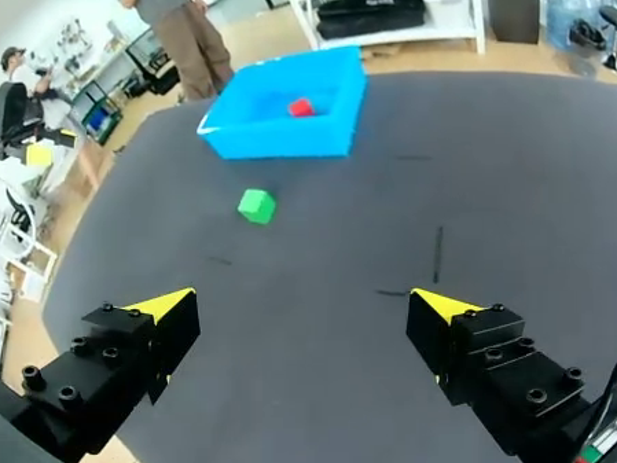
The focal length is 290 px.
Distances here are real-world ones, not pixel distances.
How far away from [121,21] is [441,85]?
14.846 feet

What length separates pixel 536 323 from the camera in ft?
0.63

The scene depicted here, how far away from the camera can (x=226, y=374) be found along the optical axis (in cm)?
28.8

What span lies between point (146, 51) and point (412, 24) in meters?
3.14

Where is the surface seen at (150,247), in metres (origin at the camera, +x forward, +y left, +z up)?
(0.432, 0.260, -0.034)

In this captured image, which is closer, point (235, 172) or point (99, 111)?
point (235, 172)

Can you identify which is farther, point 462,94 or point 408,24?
point 408,24

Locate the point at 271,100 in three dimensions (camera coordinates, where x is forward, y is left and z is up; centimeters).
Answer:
(48.0, 6.7, 23.1)

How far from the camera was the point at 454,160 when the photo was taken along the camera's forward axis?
0.980 feet

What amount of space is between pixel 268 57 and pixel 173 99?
1.06 metres

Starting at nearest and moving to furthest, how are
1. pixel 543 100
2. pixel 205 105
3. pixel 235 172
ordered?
pixel 543 100 < pixel 235 172 < pixel 205 105

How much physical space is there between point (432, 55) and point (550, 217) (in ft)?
5.43

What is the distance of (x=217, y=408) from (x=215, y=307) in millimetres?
126

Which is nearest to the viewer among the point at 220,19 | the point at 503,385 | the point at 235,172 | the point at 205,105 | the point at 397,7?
the point at 503,385

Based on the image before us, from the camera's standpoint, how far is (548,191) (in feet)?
0.76

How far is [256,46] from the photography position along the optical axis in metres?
2.28

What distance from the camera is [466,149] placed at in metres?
0.30

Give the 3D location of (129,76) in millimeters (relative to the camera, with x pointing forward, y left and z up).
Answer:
(3040, 2507, 2050)

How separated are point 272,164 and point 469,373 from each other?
0.38 meters

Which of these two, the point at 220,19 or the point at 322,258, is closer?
the point at 322,258

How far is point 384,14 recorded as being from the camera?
1.34 m

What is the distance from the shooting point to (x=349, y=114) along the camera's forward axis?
35.2 cm

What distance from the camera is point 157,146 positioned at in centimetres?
59.2
